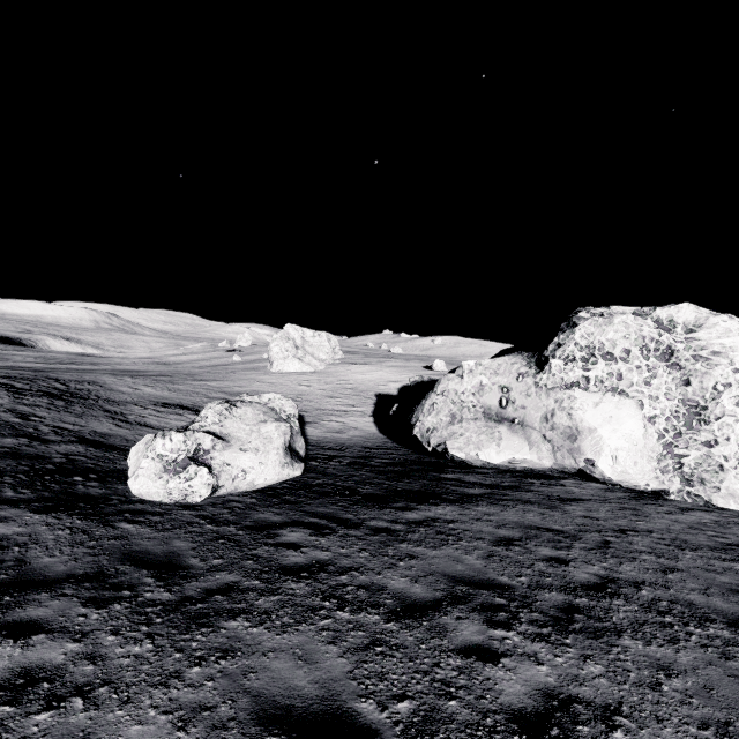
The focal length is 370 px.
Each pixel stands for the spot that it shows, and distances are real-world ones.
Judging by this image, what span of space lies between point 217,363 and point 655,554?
262 feet

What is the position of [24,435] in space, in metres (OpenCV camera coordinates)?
(-13.00, 2.50, 13.94)

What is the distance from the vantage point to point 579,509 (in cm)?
1208

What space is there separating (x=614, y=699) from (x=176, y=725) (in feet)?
16.2

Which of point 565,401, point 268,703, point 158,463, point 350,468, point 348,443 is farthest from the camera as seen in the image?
point 348,443

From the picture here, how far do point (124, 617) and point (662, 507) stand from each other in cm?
1566

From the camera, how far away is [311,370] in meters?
55.6

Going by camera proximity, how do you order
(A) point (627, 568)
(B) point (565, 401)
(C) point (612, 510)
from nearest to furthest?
(A) point (627, 568)
(C) point (612, 510)
(B) point (565, 401)

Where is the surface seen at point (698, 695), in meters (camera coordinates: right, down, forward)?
(4.14, 4.11, 4.66)

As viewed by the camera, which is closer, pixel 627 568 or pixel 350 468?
pixel 627 568

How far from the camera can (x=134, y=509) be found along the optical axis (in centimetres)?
861

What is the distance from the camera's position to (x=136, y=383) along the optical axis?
120ft

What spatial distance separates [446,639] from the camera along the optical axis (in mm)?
5246

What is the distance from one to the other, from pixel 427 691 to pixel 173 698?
2.77m

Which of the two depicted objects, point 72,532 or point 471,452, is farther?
point 471,452

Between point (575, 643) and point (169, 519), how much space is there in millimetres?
8114

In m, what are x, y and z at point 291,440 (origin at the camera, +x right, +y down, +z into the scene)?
(-2.82, 2.57, 13.35)

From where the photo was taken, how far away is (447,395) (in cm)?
1919

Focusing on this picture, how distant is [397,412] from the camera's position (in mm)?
26906

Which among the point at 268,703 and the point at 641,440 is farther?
the point at 641,440

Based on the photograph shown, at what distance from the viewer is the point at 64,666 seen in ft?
13.3

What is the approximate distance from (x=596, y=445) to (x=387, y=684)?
1187cm

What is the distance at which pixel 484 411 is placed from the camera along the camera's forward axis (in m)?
17.5
